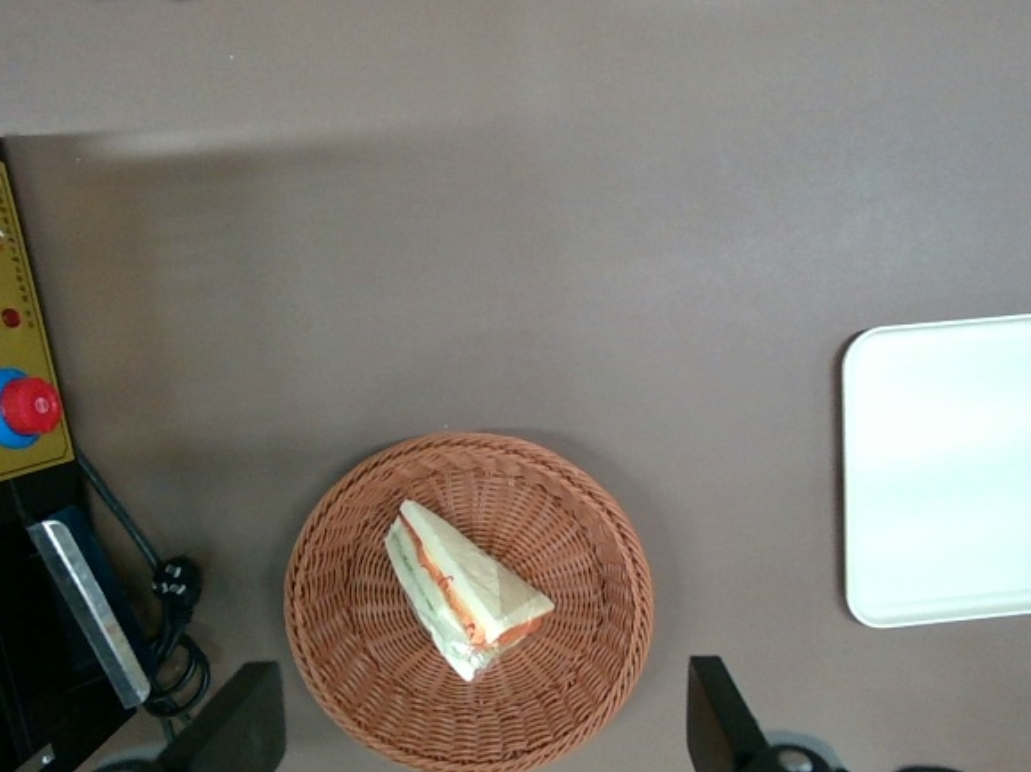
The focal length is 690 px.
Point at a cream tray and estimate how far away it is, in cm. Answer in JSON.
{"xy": [981, 464], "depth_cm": 59.4}
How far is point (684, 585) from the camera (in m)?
0.611
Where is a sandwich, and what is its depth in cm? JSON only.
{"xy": [470, 592], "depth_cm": 49.7}
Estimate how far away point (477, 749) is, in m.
0.594
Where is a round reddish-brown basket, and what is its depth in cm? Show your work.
Location: (571, 535)
Edges: (284, 605), (651, 605)
Apparent size = 651 − 284 = 367 px
Real size ≈ 29.3 cm
Depth = focal length × real size ÷ apparent size = 690 × 29.3 ÷ 367 = 55.1 cm
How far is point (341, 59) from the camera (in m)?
0.532
